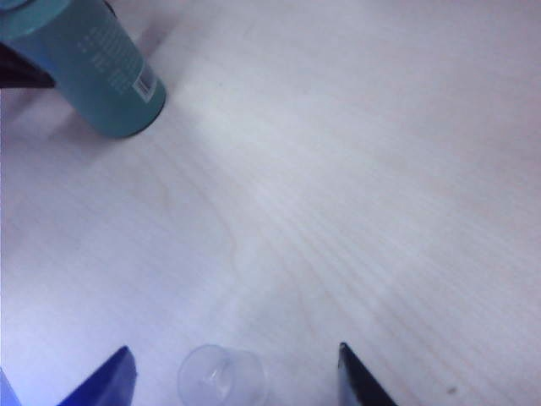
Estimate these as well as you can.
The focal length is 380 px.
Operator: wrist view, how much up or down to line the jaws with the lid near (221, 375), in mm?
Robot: Down by 47 millimetres
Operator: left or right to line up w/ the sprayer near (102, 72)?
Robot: Left
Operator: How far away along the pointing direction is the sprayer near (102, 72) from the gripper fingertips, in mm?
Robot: 118 millimetres
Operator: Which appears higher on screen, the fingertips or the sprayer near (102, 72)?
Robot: The sprayer near (102, 72)
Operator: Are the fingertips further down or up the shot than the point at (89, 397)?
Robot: Up
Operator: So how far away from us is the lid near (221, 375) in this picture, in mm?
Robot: 142 millimetres
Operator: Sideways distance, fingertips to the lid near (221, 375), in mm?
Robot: Left by 12 millimetres
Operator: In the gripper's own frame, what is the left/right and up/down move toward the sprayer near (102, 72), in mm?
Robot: Left by 72 millimetres, up by 40 millimetres
